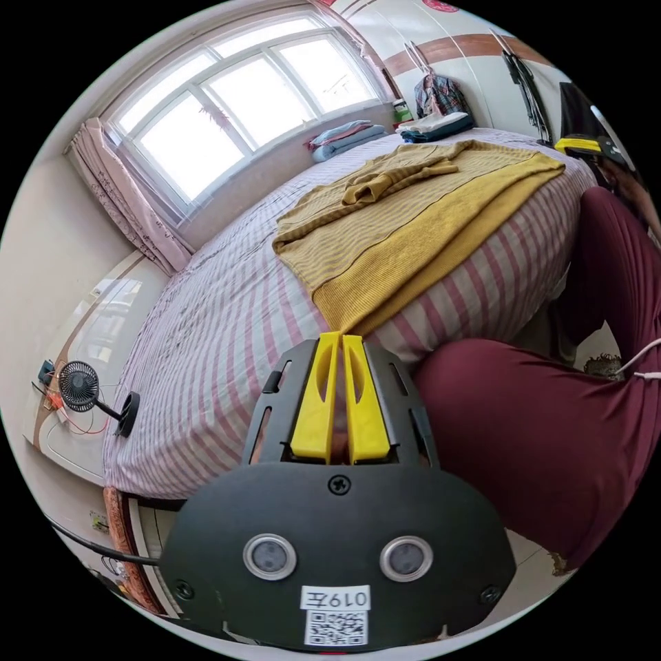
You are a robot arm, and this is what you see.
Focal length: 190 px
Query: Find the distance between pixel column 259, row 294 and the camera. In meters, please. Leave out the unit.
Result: 0.357
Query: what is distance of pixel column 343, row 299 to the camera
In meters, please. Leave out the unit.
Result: 0.212
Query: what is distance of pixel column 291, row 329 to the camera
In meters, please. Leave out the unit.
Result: 0.236
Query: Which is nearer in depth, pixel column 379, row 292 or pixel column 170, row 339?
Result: pixel column 379, row 292
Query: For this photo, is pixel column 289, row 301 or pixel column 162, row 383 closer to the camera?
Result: pixel column 289, row 301
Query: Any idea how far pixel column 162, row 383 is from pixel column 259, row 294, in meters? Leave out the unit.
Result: 0.358
